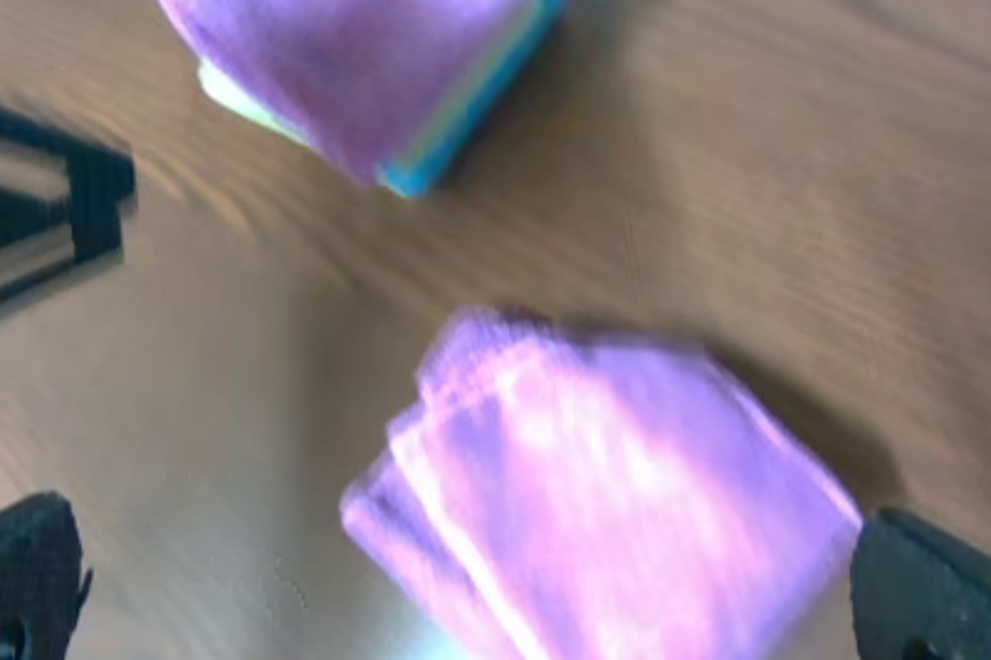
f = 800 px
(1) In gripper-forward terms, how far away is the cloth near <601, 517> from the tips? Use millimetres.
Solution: Roughly 150 mm
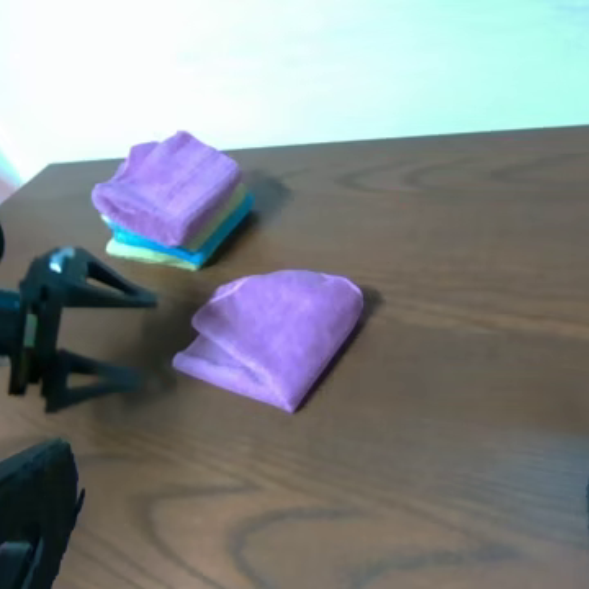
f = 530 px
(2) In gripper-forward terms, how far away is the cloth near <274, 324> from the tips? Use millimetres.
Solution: Roughly 364 mm
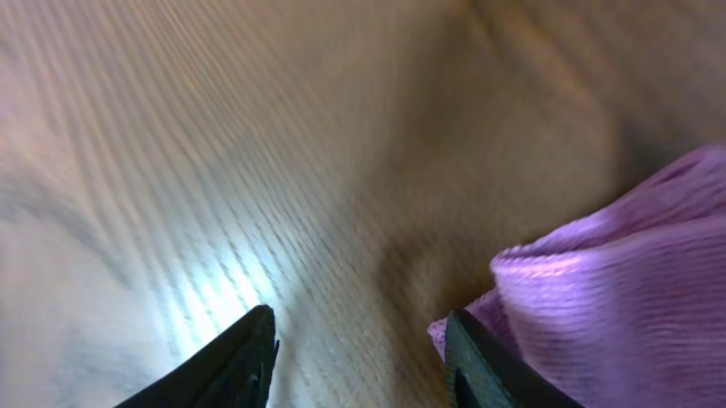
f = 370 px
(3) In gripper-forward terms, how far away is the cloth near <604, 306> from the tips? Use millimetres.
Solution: Roughly 22 mm
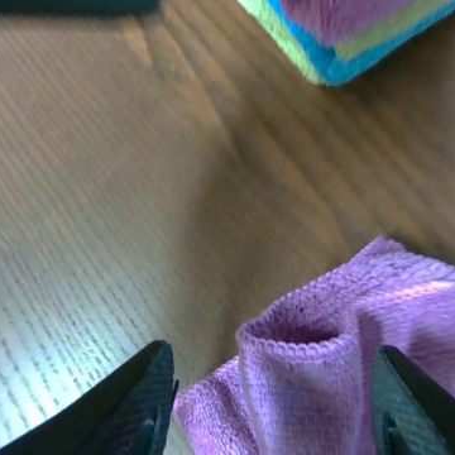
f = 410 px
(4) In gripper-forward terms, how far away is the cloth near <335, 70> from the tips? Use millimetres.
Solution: Roughly 134 mm
